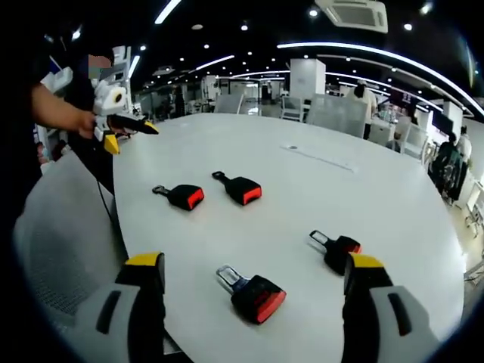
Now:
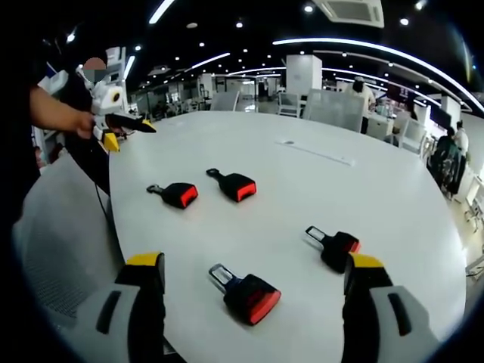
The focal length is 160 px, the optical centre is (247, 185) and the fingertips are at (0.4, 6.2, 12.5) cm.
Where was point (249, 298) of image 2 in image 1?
[255, 298]
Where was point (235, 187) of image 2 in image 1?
[241, 190]
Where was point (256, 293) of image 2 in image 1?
[263, 293]
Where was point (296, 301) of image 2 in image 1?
[300, 302]
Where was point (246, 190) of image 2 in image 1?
[251, 194]
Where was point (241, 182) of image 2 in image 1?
[247, 186]
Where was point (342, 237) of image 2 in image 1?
[344, 240]
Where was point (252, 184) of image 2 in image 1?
[258, 188]
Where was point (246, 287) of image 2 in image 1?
[253, 288]
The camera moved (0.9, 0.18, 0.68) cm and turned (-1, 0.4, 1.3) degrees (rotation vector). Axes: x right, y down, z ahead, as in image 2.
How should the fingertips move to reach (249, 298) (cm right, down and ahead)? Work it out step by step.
In image 1: (255, 298)
Lens distortion: too large to triangulate
Estimated depth ≈ 13.1 cm
Right of the camera ≈ 0.2 cm
Down from the camera ≈ 11.3 cm
From the fingertips = (right, down, depth) - fingertips = (0.2, 11.3, 13.1) - (0.4, 6.2, 12.5) = (-0.2, 5.1, 0.6) cm
Would closing now pinch that exact spot? no
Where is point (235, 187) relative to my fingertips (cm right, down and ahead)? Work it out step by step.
In image 1: (241, 190)
Lens distortion: small
With the camera's turn undone = (241, 190) rotated by (1, -0.4, -1.3) degrees = (240, 187)
Shift in x = 240 - 235 = 5 px, too small to triangulate
Estimated depth ≈ 29.2 cm
Right of the camera = (x - centre x) * depth / focal length = (235 - 247) * 29.2 / 160 = -2.2 cm
Down from the camera = (y - centre y) * depth / focal length = (187 - 185) * 29.2 / 160 = 0.4 cm
From the fingertips = (right, down, depth) - fingertips = (-2.2, 0.4, 29.2) - (0.4, 6.2, 12.5) = (-2.6, -5.8, 16.7) cm
Would closing now pinch that exact spot? no
